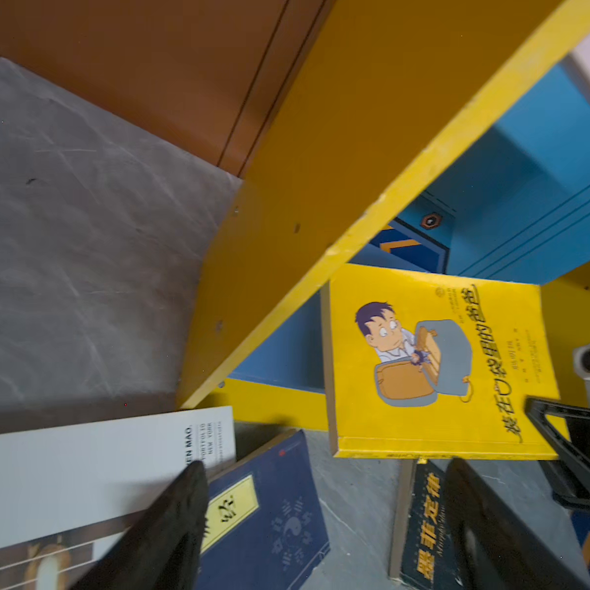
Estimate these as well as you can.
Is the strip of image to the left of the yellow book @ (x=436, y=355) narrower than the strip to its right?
No
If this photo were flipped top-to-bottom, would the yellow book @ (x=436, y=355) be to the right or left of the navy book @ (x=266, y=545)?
Right
